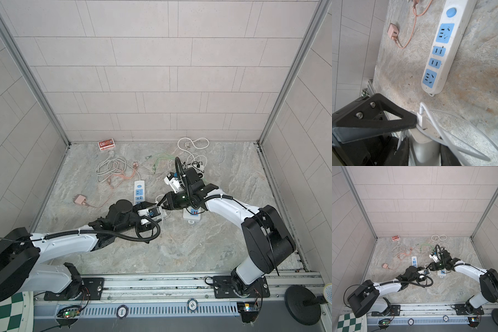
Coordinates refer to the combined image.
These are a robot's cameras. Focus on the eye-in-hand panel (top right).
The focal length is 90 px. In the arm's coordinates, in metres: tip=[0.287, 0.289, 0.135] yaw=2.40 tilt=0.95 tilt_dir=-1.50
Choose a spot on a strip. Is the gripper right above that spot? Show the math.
Strip: at (441, 57)
Going straight down, the gripper lands at: (467, 123)
Offset right in the image ≈ -0.031 m
Offset up in the image ≈ 0.123 m
Image right, in the arm's axes = (cos(yaw), sin(yaw)) = (cos(2.40), sin(2.40)) = (-0.737, 0.675)
Image up, in the arm's axes = (-sin(yaw), cos(yaw)) = (-0.675, -0.737)
Move = offset right * image right + offset up * image up = -0.031 * (-0.737, 0.675) + 0.123 * (-0.675, -0.737) = (-0.060, -0.112) m
Target = tip + move = (0.287, 0.289) + (-0.060, -0.112) = (0.227, 0.177) m
Length of the move = sqrt((-0.060)^2 + (-0.112)^2) = 0.127 m
Lined up (within 0.02 m)? 0.127 >= 0.02, so no
